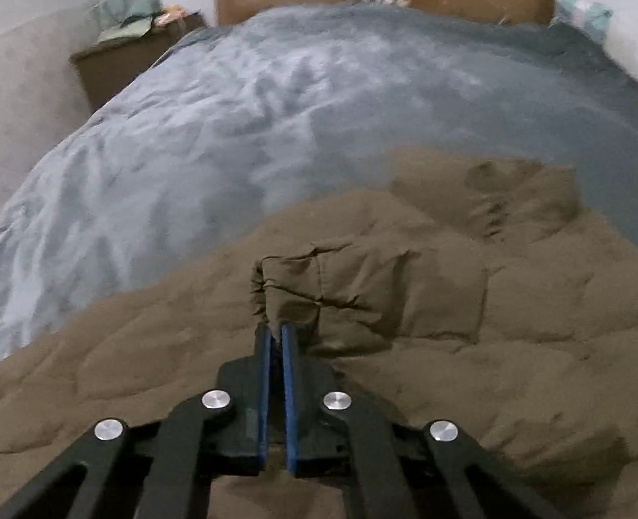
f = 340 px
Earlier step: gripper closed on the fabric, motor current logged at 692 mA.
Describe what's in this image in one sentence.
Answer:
A black two-jaw gripper is pinching part of a brown quilted garment, possibly a jacket, laid out on a bed with a grey-blue cover.
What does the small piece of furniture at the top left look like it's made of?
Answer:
Dark wood, by the look of it
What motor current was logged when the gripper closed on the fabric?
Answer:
692 mA
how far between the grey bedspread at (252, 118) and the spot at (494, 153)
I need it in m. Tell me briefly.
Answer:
Roughly 0.394 m in a straight line.
